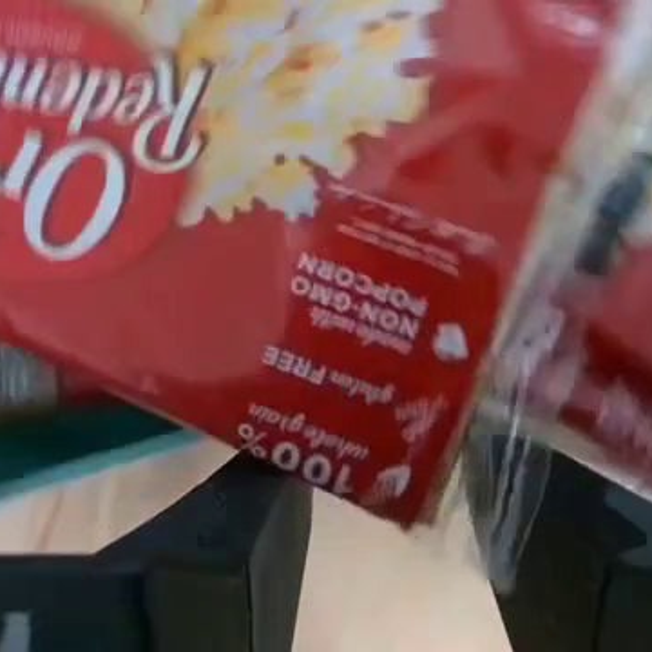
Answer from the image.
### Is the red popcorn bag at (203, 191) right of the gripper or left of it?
Left

